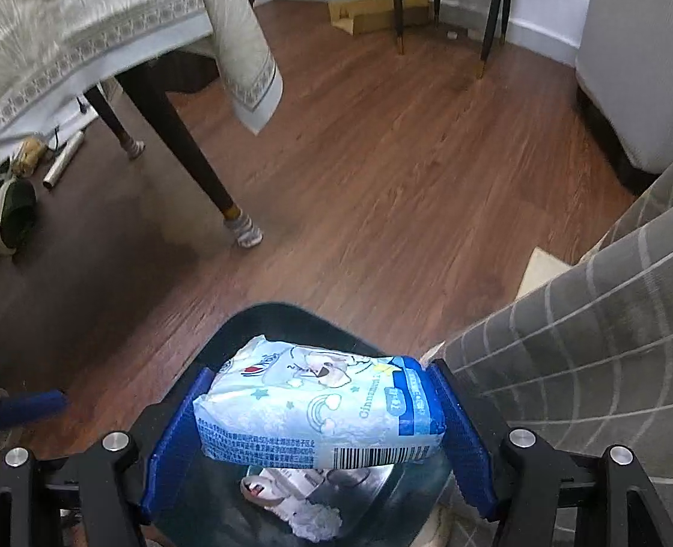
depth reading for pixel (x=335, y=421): 89mm
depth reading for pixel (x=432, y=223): 705mm
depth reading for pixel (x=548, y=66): 1095mm
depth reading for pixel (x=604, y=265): 157mm
